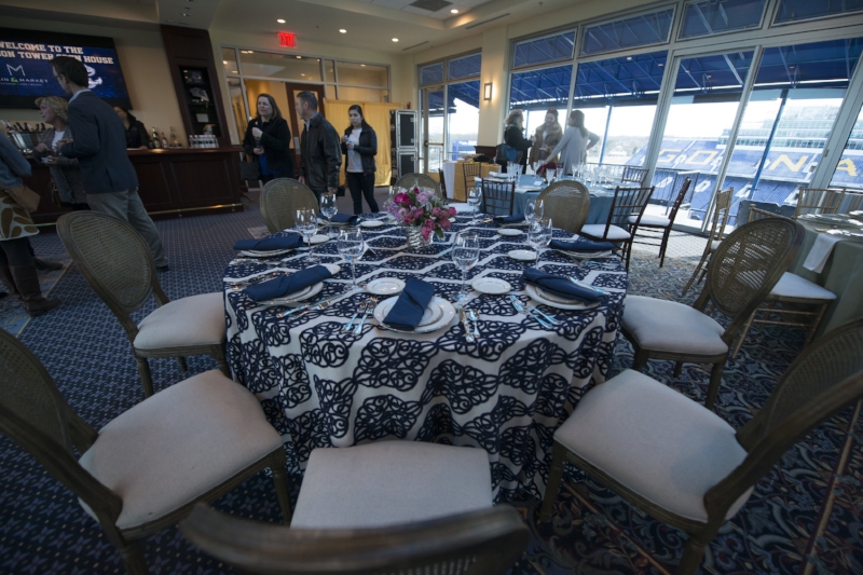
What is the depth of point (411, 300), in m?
1.038
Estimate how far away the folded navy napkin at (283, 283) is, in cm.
114.4
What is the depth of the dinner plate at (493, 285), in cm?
125.3
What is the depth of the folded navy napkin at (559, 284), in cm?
113.2
